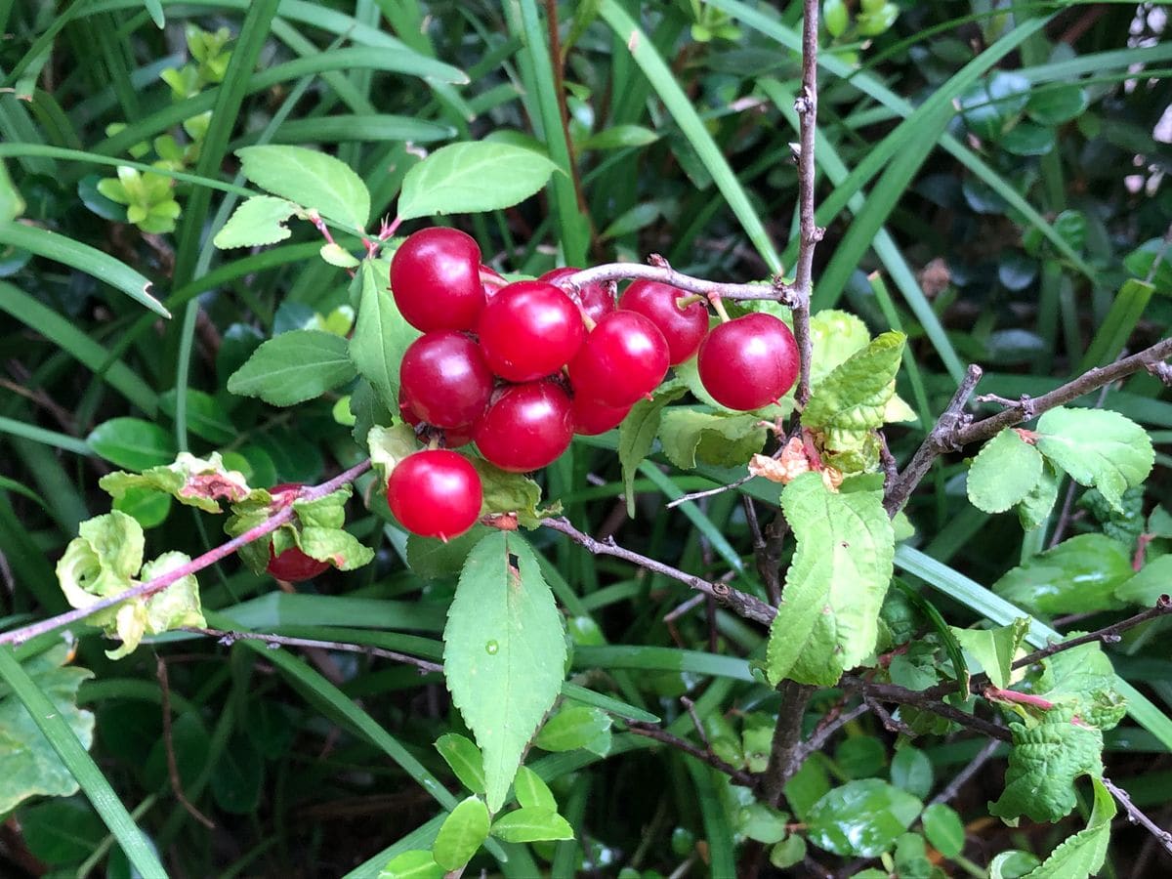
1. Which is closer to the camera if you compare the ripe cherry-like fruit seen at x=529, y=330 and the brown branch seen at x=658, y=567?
the ripe cherry-like fruit
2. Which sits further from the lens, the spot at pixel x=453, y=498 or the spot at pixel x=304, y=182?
the spot at pixel x=304, y=182
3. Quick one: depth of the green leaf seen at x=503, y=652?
6.3 inches
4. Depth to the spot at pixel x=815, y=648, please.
6.1 inches
